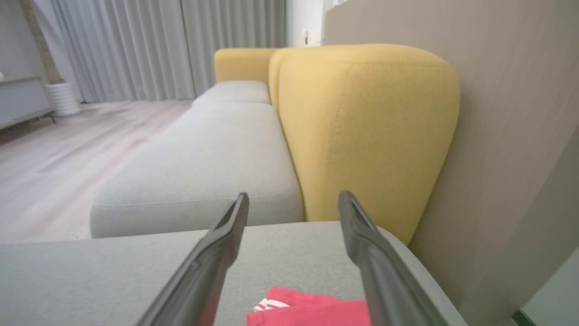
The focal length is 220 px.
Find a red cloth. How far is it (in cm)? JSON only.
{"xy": [320, 310], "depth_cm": 25.4}
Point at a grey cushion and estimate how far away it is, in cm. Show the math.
Location: (218, 156)
Opposite edges: (118, 173), (291, 159)
Apparent size = sqrt((291 - 118)**2 + (173 - 159)**2) = 174 px
Actual size ~ 53.2 cm
Distance = focal length * actual size / apparent size = 220 * 53.2 / 174 = 67.3 cm
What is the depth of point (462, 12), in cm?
46.5
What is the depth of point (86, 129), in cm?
215.5
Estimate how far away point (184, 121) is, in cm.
108.9
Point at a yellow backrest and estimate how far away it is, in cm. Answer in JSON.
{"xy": [371, 94], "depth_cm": 42.2}
